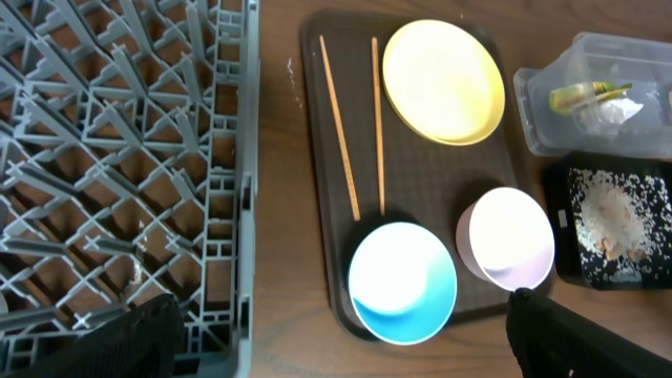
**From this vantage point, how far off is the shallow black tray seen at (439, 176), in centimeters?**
Maybe 43.8 cm.

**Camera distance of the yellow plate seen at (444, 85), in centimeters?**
About 47.1 cm.

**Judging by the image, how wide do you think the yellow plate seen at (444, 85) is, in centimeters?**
18.5 cm, roughly.

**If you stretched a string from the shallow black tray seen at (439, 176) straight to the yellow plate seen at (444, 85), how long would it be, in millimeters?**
My estimate is 133 mm.

